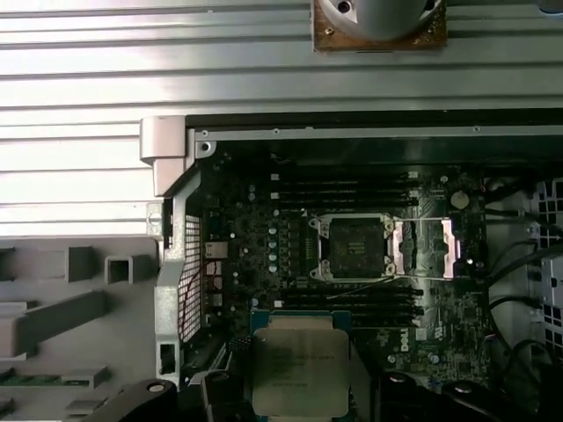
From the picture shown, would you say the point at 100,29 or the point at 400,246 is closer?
the point at 400,246

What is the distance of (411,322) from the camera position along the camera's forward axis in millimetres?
372

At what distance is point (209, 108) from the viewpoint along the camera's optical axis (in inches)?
16.50

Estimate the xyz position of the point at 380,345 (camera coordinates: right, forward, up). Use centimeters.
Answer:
(10.9, 37.7, -14.3)

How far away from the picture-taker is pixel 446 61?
0.41 meters

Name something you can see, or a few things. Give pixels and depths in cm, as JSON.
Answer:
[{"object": "motherboard socket", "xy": [354, 247], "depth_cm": 38.1}]

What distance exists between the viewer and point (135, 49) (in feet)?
1.40

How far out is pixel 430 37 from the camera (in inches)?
15.97

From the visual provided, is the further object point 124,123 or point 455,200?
point 124,123

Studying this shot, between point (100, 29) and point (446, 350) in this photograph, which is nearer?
point (446, 350)

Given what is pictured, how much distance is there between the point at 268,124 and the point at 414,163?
0.678 ft

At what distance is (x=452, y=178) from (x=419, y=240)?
0.08m

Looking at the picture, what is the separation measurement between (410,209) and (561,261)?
5.48 inches

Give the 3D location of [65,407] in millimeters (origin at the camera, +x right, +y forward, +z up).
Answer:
(-246, 396, -222)

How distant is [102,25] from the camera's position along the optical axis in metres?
0.43

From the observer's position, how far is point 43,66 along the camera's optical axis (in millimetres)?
428

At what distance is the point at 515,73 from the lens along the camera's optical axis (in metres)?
0.41

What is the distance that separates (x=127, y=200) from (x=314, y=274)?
0.24 metres
